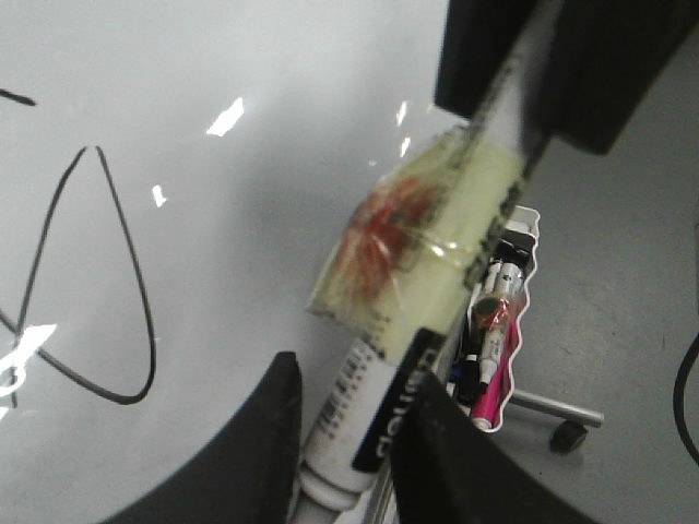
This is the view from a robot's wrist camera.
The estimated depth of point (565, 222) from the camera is 1397 millimetres.
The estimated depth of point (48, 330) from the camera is 152 millimetres.
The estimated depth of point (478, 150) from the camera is 87 millimetres.
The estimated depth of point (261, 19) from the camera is 241 millimetres.
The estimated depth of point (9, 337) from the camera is 145 millimetres.
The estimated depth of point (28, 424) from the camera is 142 millimetres.
